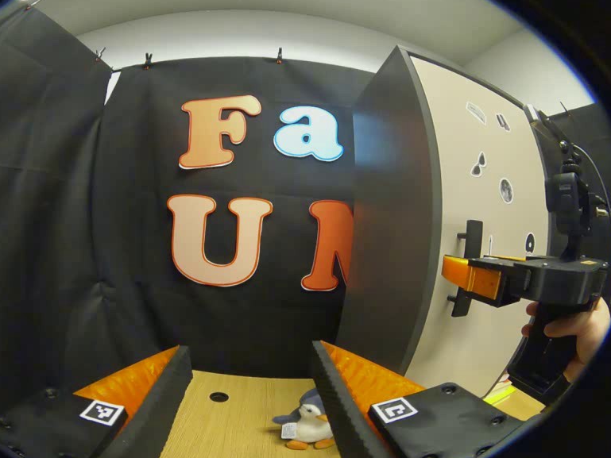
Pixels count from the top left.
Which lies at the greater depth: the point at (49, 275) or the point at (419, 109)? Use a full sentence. Between the point at (49, 275) and the point at (419, 109), the object deeper in the scene is the point at (49, 275).
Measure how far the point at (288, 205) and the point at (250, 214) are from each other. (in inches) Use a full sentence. The estimated distance from the point at (250, 214) to the point at (288, 205) is 4.7 inches.
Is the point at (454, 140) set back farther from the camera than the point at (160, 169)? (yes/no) no
